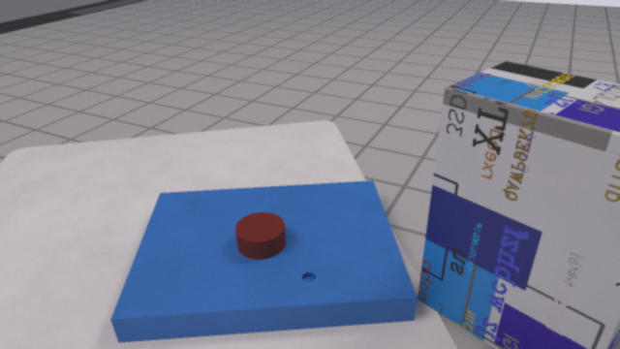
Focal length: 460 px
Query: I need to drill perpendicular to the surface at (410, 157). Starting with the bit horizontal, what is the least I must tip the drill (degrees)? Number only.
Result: 90
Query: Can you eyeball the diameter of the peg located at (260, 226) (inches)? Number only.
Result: 1
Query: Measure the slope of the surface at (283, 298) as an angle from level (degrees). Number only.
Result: 0
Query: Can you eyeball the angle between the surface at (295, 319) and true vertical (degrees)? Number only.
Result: 0
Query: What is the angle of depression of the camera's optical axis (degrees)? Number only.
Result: 30
